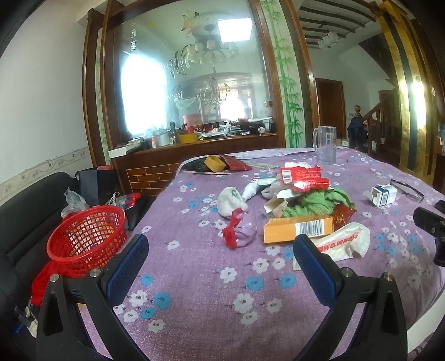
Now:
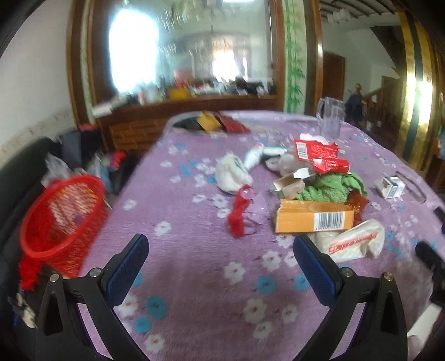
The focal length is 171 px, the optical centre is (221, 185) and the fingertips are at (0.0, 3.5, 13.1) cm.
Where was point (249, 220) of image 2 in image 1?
[239, 233]
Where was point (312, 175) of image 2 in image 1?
[297, 195]
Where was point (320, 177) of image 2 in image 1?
[305, 196]
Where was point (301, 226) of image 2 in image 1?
[285, 236]
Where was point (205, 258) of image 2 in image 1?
[205, 265]
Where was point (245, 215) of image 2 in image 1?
[236, 229]
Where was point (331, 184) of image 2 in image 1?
[313, 200]
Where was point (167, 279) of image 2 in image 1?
[172, 280]
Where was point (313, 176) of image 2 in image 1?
[299, 196]
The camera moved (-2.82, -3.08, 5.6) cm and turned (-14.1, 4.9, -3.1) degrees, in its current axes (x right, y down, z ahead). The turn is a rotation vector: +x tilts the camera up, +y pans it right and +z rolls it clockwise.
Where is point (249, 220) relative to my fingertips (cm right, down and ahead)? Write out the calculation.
Same point in image 1: (239, 233)
Lens distortion: small
Without the rotation = (239, 233) rotated by (14.1, -4.9, 3.1) degrees = (222, 190)
Disparity in y = 190 − 220 = -30 px
Pixels from centre = 190 − 185 = 5 px
Depth = (focal length × move down − pixels from centre × move ahead) ÷ disparity = (171 × (-3.08) − 5 × 5.6) ÷ (-30) = (-526.68 − 28) ÷ (-30) = -554.68 ÷ (-30) = 18.5 cm
Right of the camera = (x − centre x) × depth ÷ focal length = (249 − 221) × 18.5 ÷ 171 = 3.0 cm
Down from the camera = (y − centre y) × depth ÷ focal length = (220 − 185) × 18.5 ÷ 171 = 3.8 cm
Offset = (right, down, depth) − fingertips = (3.0, 3.8, 18.5) − (0.0, 3.5, 13.1) = (3.0, 0.3, 5.4) cm
Between the fingers? no
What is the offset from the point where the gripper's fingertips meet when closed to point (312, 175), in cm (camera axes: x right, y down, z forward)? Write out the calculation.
Same point in image 1: (297, 195)
Lens distortion: too large to triangulate
Depth ≈ 22.6 cm
Right of the camera ≈ 13.4 cm
Down from the camera ≈ -1.6 cm
Offset = (right, down, depth) − fingertips = (13.4, -1.6, 22.6) − (0.0, 3.5, 13.1) = (13.4, -5.1, 9.5) cm
Between the fingers? no
